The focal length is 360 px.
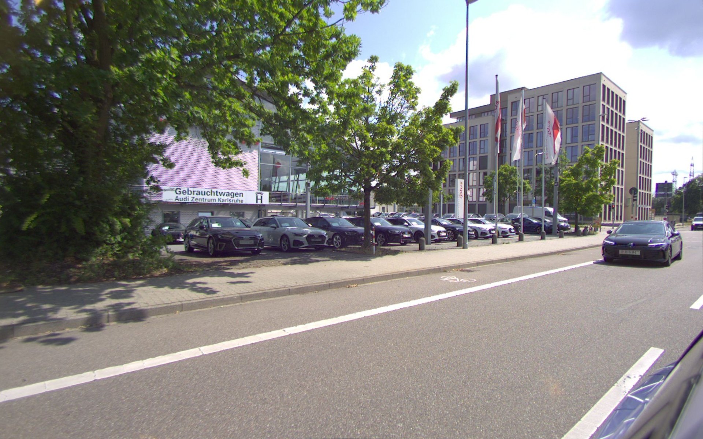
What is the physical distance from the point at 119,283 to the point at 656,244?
590 inches

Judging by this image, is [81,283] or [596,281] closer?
[81,283]

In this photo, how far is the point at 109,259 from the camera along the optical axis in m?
7.94

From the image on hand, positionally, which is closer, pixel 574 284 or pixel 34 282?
pixel 34 282

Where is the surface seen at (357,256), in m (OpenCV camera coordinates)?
(0.36, 1.26, 11.69)

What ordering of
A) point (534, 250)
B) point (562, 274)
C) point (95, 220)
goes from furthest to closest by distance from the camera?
point (534, 250), point (562, 274), point (95, 220)

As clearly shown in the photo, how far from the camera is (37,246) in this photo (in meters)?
7.87

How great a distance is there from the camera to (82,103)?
5760 millimetres

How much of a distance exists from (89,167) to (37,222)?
4.77 ft

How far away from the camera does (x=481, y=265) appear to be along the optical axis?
37.3 ft

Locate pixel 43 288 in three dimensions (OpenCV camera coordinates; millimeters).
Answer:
(-5255, 1228, 6299)

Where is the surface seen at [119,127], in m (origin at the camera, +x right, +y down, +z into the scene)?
(-6.37, -2.38, 10.20)

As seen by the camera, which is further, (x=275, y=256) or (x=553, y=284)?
(x=275, y=256)

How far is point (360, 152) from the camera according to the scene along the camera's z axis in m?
13.7

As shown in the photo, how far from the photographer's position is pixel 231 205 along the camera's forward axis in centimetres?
2897

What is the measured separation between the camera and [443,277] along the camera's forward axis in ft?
30.0

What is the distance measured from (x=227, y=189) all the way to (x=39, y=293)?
2212 centimetres

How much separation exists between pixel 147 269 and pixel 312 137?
20.1ft

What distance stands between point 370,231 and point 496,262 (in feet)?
15.3

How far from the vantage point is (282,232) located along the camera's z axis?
14.3 metres

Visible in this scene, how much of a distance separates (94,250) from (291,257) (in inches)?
211

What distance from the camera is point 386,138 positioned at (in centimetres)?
1153

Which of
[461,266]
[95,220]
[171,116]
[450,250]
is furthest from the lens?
[450,250]
